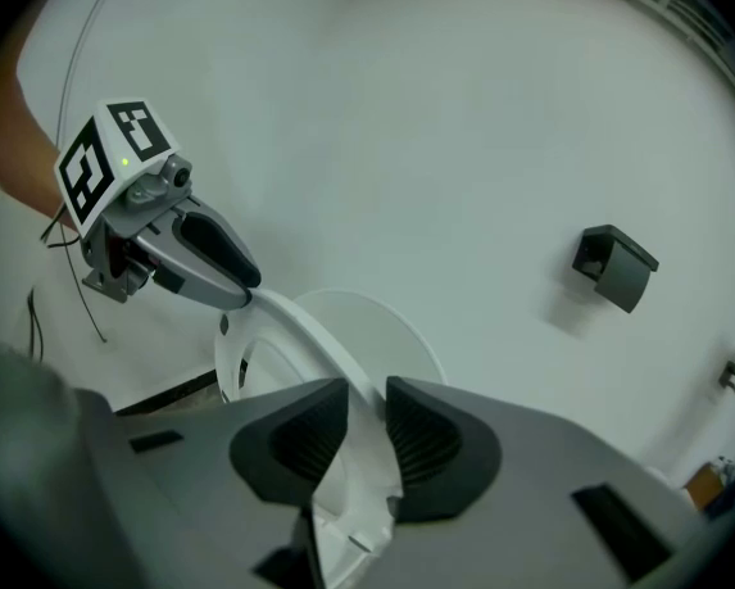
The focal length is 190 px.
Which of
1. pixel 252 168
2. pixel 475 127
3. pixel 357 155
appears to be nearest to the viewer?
pixel 475 127

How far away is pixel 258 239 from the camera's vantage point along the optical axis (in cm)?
72.9

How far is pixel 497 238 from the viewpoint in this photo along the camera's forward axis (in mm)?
397

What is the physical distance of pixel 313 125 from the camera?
1.730ft

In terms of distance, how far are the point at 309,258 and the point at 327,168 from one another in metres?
0.30

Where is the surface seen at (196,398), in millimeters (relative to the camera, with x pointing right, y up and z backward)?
(-784, -495, -663)

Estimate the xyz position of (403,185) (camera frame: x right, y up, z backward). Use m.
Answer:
(0.096, 0.286, -0.461)

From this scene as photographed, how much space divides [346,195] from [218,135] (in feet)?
1.61

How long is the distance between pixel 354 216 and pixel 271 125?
0.59 m

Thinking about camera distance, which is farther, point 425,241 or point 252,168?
point 252,168

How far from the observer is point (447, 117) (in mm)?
371

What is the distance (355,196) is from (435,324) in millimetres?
422

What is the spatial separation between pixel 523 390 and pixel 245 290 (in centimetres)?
65.8

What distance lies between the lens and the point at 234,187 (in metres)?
0.56

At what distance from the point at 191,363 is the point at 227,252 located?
34.01 inches

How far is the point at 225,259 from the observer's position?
0.560ft

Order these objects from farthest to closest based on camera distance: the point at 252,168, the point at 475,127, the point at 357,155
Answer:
1. the point at 252,168
2. the point at 357,155
3. the point at 475,127

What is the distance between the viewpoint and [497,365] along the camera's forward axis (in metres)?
0.45

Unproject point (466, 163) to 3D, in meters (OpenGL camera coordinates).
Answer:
(0.244, 0.317, -0.386)

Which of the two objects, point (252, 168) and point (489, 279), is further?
point (252, 168)

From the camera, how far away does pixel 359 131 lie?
0.47 metres

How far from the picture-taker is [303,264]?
2.127 feet

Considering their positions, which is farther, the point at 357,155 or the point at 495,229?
the point at 357,155
